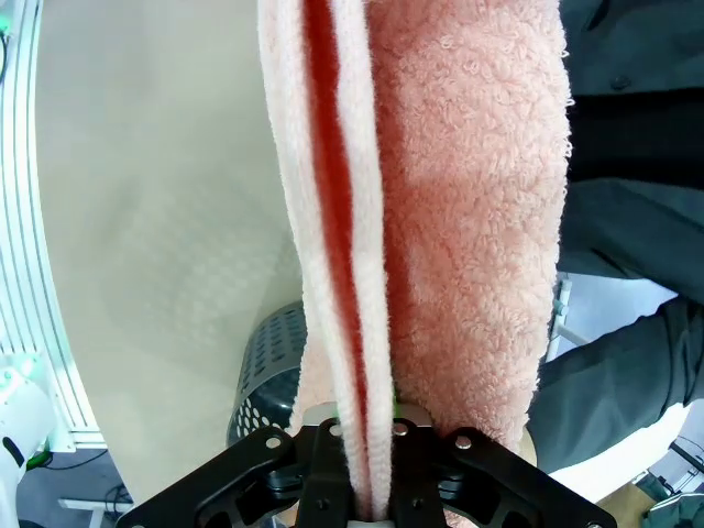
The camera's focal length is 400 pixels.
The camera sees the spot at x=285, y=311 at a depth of 506 millimeters.
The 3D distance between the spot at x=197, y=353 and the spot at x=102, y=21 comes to 472 millimeters.
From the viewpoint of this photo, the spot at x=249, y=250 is 501 millimeters away.
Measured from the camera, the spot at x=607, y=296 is 1970 millimeters away.
